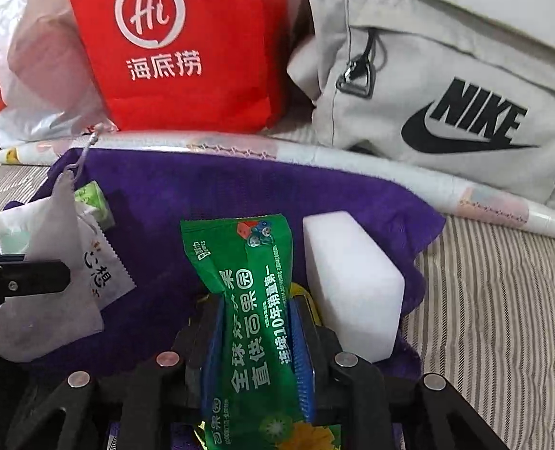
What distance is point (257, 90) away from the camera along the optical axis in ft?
0.90

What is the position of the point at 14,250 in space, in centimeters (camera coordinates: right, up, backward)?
(-18.7, -1.8, -14.8)

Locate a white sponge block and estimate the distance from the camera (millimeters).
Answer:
[352,276], 125 millimeters

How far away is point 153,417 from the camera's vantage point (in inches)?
2.05

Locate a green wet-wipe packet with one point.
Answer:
(251, 286)

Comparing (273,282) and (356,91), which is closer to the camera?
(273,282)

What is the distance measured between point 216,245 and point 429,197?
0.588 ft

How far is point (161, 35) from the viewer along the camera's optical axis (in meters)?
0.23

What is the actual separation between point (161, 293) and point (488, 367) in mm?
241

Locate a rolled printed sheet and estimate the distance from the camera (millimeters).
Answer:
[299,157], 235 millimeters

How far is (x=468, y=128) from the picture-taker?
0.20 meters

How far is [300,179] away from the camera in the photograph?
0.743ft

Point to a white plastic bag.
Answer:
(21,47)

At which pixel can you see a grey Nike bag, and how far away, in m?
(457,94), 0.191 m

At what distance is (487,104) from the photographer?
0.18 m

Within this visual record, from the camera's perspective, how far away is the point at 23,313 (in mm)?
119

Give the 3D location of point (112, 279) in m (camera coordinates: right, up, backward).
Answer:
(-0.117, -0.039, -0.184)

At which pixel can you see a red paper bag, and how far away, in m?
(179,23), 0.221 m

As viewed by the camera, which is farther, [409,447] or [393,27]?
[393,27]

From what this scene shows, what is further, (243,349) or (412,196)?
(412,196)

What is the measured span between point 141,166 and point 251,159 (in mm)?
106

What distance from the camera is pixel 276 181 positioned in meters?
0.23

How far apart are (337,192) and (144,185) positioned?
0.564ft
